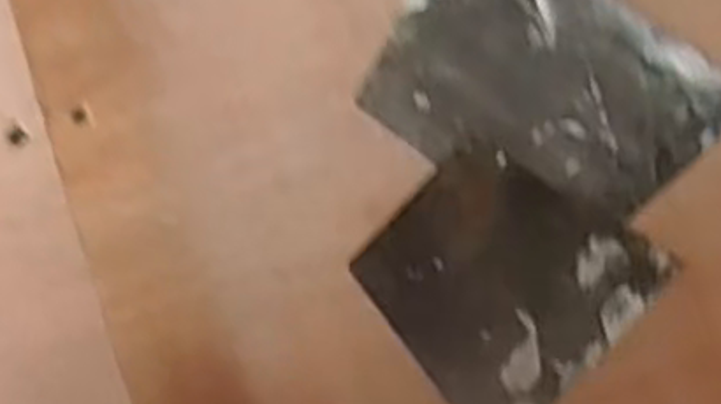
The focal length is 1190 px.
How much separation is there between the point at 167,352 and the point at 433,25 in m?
0.173

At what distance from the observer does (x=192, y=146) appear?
49.1 cm

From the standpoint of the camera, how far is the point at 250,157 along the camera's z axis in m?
0.492

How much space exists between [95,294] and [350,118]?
0.419 ft

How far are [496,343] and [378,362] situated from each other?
48mm

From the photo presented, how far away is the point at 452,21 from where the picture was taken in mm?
496

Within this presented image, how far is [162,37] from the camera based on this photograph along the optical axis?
49.6 cm

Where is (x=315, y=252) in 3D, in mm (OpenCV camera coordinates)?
(-18, 21, 489)

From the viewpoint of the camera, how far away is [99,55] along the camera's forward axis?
0.494m

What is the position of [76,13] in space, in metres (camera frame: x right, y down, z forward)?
(-0.119, -0.080, 0.495)

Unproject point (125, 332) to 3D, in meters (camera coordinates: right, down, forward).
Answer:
(-0.096, 0.054, 0.484)

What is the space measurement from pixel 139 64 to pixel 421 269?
0.145 meters

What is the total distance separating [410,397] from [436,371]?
15mm

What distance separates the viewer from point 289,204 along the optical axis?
1.609ft

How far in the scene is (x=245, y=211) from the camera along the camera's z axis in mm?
490

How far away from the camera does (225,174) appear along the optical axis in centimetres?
49.1

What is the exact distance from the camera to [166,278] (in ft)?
1.595

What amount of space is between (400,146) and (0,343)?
0.185 m
